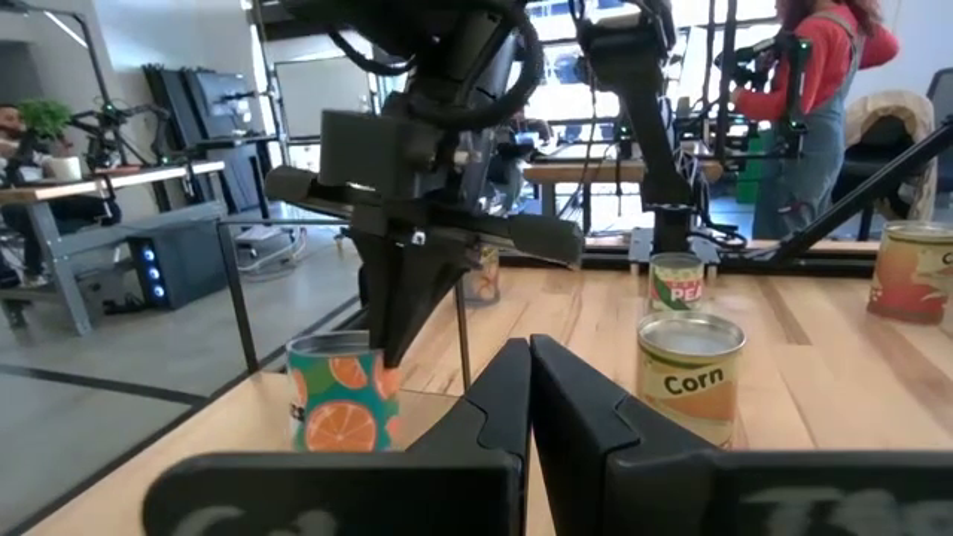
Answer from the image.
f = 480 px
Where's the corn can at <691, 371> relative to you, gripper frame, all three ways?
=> right: 120 millimeters / down: 104 millimeters / forward: 163 millimeters
